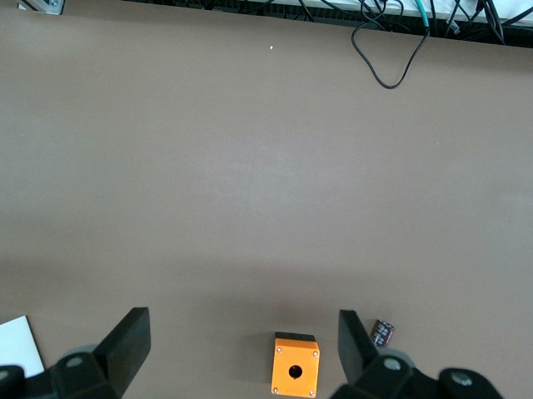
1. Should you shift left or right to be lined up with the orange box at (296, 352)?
right
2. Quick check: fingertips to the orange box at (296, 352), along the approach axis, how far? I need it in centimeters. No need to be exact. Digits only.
33
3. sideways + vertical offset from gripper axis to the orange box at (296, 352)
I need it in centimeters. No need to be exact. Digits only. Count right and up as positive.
[6, -23]
